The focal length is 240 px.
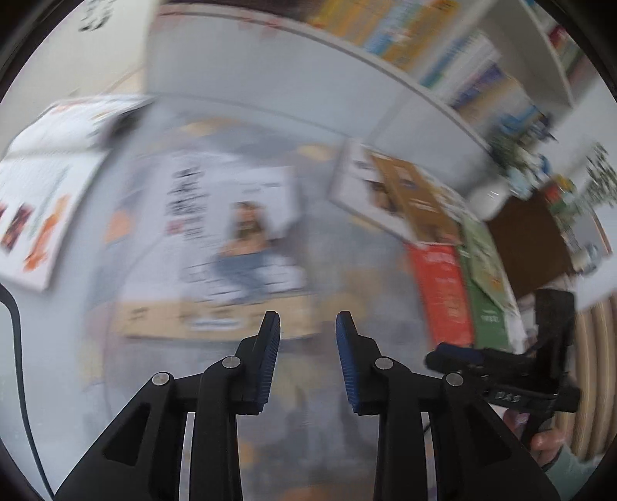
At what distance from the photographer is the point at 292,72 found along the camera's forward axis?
309 mm

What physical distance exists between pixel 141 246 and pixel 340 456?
25.1 cm

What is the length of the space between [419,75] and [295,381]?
0.546 metres

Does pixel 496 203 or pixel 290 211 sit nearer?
pixel 290 211

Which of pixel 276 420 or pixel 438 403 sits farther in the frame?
pixel 276 420

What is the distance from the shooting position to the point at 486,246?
0.445m

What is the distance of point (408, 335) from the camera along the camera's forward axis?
9.65 inches

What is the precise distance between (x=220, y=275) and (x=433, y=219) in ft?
1.182

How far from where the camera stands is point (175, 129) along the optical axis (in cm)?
26.1

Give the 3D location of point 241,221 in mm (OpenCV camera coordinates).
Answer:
(-61, -33, 218)

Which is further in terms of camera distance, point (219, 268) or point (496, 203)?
point (496, 203)

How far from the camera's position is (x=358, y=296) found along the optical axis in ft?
0.792

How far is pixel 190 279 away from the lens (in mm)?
168

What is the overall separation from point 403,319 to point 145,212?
0.297m

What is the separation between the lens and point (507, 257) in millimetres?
536

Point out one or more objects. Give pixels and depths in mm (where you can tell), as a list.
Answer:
- open white book (43, 192)
- white shelf (347, 61): 295 mm
- green book (488, 292): 345 mm
- brown-covered book (416, 200): 381 mm
- red book (441, 292): 300 mm

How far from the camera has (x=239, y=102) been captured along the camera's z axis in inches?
13.66

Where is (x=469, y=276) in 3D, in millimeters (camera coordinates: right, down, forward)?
(284, 35, 342)
